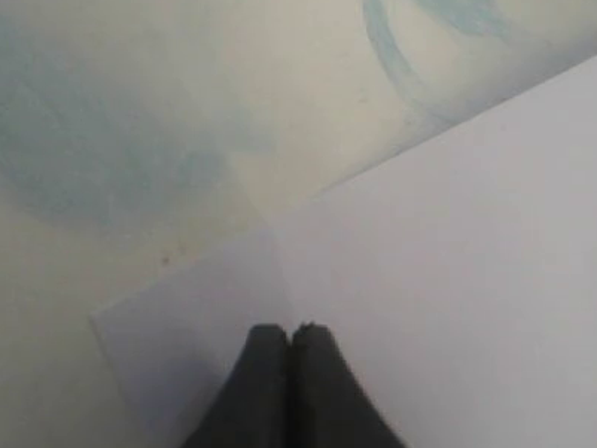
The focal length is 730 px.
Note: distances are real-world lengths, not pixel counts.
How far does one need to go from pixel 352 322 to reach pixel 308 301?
0.034ft

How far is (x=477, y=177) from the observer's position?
0.162 meters

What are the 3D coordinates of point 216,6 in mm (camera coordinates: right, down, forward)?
(-15, -39, 128)

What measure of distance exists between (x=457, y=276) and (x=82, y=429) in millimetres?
82

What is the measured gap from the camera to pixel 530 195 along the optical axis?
0.172m

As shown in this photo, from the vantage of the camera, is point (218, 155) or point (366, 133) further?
point (366, 133)

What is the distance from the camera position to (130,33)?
117mm

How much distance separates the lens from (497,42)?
6.83 inches

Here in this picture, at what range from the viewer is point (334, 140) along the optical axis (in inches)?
5.50

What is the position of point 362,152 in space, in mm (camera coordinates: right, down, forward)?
(13, -14, 144)

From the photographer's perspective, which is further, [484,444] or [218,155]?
[484,444]

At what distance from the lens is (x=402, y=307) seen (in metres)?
0.144

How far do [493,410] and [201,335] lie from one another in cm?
7.0

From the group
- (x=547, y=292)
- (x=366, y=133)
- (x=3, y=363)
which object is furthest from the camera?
(x=547, y=292)

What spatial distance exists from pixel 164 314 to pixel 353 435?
0.041 metres

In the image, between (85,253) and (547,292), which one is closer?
(85,253)

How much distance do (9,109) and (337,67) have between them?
6.4cm

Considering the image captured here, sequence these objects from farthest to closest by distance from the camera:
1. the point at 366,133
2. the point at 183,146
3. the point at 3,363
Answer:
the point at 366,133 > the point at 183,146 > the point at 3,363

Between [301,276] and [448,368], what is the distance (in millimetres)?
40

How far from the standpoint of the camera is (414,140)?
15.3 centimetres

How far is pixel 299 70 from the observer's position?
137 mm

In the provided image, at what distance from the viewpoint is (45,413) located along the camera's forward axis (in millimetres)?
103

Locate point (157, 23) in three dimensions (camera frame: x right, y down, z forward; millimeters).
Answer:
(-24, -34, 121)
